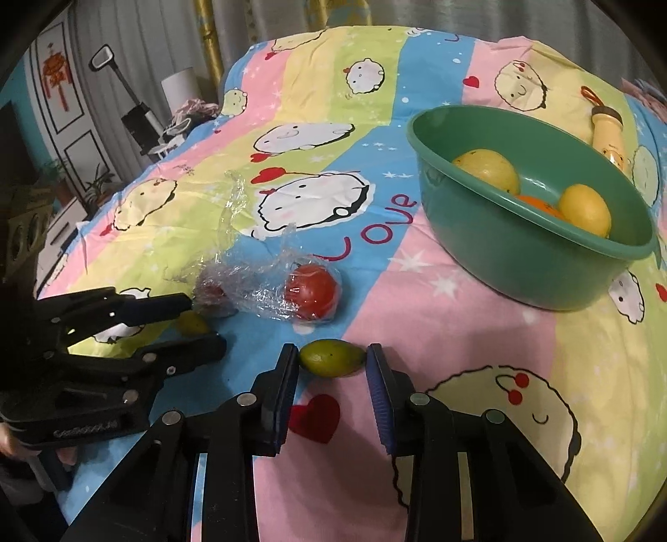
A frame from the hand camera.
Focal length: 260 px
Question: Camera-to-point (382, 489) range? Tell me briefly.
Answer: Estimated at 8.2 cm.

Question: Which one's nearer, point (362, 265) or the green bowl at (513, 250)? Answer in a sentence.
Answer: I'd say the green bowl at (513, 250).

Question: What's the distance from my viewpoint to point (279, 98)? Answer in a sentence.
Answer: Its depth is about 44.0 cm.

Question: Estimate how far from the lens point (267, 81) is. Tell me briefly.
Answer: Roughly 42.6 cm from the viewpoint.

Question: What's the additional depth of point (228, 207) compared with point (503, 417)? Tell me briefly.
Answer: Estimated 18.3 cm.

